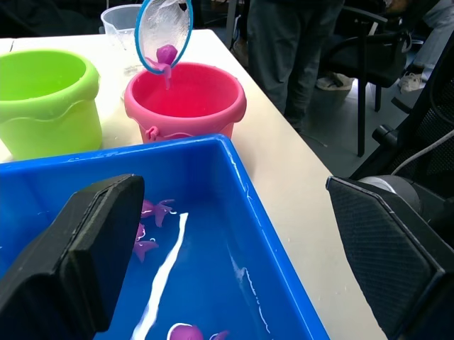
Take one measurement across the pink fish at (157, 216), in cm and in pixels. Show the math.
Actual span ≈ 1.8 cm
Opposite edges: (157, 204), (157, 226)
Span in the image = 226 − 204 = 22 px
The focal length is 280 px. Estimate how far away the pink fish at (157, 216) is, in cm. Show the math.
Distance = focal length × actual span ÷ span in the image = 280 × 1.8 ÷ 22 = 22.9 cm
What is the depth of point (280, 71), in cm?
95.9
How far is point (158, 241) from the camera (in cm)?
21.4
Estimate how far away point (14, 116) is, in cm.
22.0
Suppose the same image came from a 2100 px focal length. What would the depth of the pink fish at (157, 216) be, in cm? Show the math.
Distance = focal length × actual span ÷ span in the image = 2100 × 1.8 ÷ 22 = 171.8 cm
